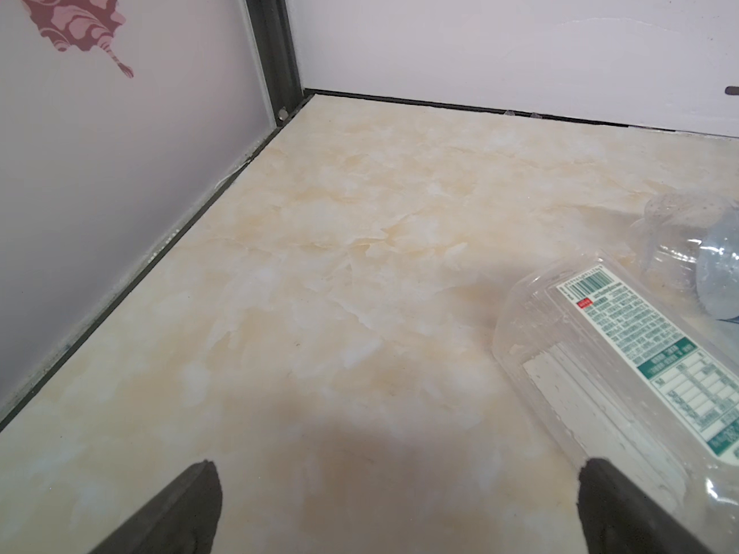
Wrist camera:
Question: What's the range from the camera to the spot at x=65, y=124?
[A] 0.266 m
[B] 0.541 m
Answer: A

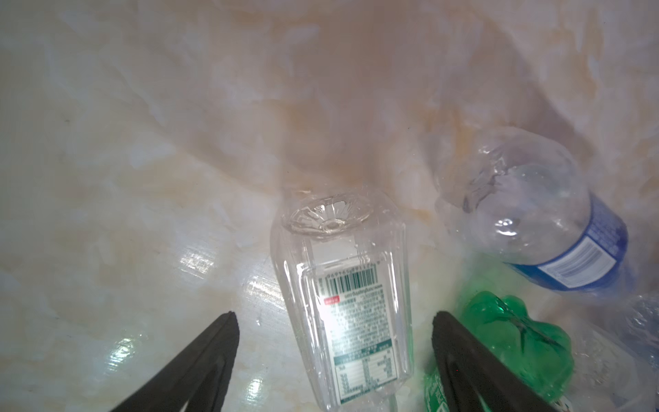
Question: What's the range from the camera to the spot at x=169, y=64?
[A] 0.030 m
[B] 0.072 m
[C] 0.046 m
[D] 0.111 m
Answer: D

